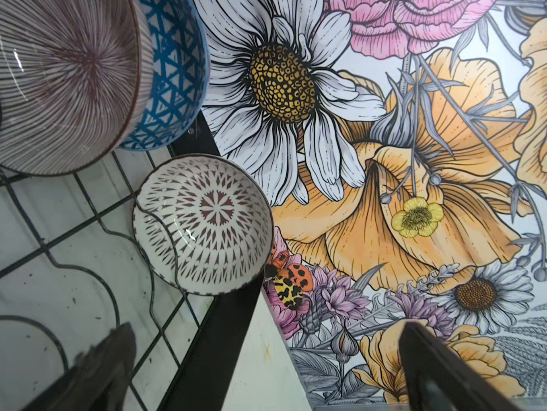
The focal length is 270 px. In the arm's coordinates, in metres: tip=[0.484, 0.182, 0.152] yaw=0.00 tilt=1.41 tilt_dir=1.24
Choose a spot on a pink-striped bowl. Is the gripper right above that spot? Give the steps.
Pink-striped bowl: pixel (24, 53)
Going straight down, the gripper lands at: (31, 374)
Gap right in the image ≈ -0.092 m
Gap up in the image ≈ 0.132 m
Image right, in the arm's axes = (cos(yaw), sin(yaw)) = (cos(0.00), sin(0.00)) = (1.000, 0.000)
Image up, in the arm's axes = (-sin(yaw), cos(yaw)) = (0.000, 1.000)
Move = gap right × image right + gap up × image up = -0.092 × (1.000, 0.000) + 0.132 × (0.000, 1.000) = (-0.092, 0.132) m
Goal = tip + move = (0.484, 0.182) + (-0.092, 0.132) = (0.392, 0.314) m
Length of the move = √((-0.092)² + 0.132²) = 0.161 m
Lined up (within 0.02 m)? 0.161 ≥ 0.02, so no
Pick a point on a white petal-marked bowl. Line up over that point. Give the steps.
White petal-marked bowl: pixel (203, 220)
Going straight down, the gripper lands at: (31, 374)
Gap right in the image ≈ 0.073 m
Gap up in the image ≈ 0.124 m
Image right, in the arm's axes = (cos(yaw), sin(yaw)) = (cos(0.00), sin(0.00)) = (1.000, 0.000)
Image up, in the arm's axes = (-sin(yaw), cos(yaw)) = (0.000, 1.000)
Move = gap right × image right + gap up × image up = 0.073 × (1.000, 0.000) + 0.124 × (0.000, 1.000) = (0.073, 0.124) m
Goal = tip + move = (0.484, 0.182) + (0.073, 0.124) = (0.557, 0.306) m
Length of the move = √(0.073² + 0.124²) = 0.144 m
Lined up before the move (within 0.02 m)? 0.144 ≥ 0.02, so no
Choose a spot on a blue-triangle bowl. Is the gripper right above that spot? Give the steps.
Blue-triangle bowl: pixel (175, 53)
Going straight down, the gripper lands at: (31, 374)
Gap right in the image ≈ -0.039 m (measured parallel to the ground, though from here the point appears right of the landing spot)
Gap up in the image ≈ 0.195 m
Image right, in the arm's axes = (cos(yaw), sin(yaw)) = (cos(0.00), sin(0.00)) = (1.000, 0.000)
Image up, in the arm's axes = (-sin(yaw), cos(yaw)) = (0.000, 1.000)
Move = gap right × image right + gap up × image up = -0.039 × (1.000, 0.000) + 0.195 × (0.000, 1.000) = (-0.039, 0.195) m
Goal = tip + move = (0.484, 0.182) + (-0.039, 0.195) = (0.445, 0.377) m
Length of the move = √((-0.039)² + 0.195²) = 0.199 m
Lined up (within 0.02 m)? 0.199 ≥ 0.02, so no
